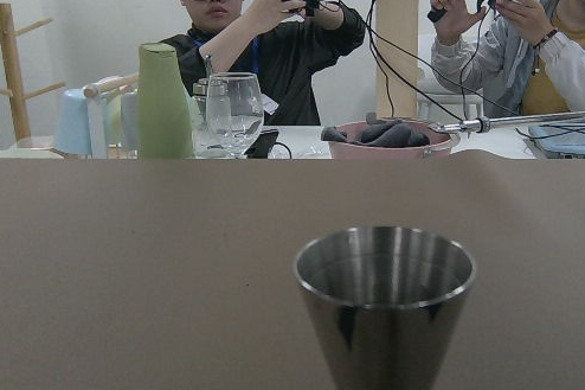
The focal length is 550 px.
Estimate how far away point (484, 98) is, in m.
1.735
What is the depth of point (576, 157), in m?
1.040
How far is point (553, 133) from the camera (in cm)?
114.1
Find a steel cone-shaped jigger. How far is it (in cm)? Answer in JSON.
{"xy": [384, 289], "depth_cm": 16.3}
